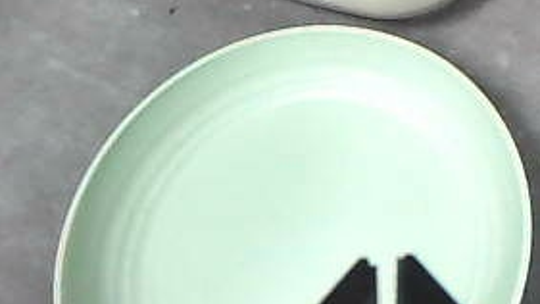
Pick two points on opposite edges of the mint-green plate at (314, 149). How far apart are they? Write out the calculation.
Physical size ≈ 19.6 cm
Opposite edges: (61, 239), (526, 254)
Apparent size = √((526 − 61)² + (254 − 239)²) = 465 px
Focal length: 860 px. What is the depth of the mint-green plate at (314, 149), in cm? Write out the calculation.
Distance = focal length × physical size / apparent size = 860 × 19.6 / 465 = 36.2 cm
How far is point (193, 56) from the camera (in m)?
0.44
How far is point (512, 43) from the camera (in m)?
0.41
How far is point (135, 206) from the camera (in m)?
0.39
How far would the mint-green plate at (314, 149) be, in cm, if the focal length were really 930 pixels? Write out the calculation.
Distance = focal length × physical size / apparent size = 930 × 19.6 / 465 = 39.2 cm
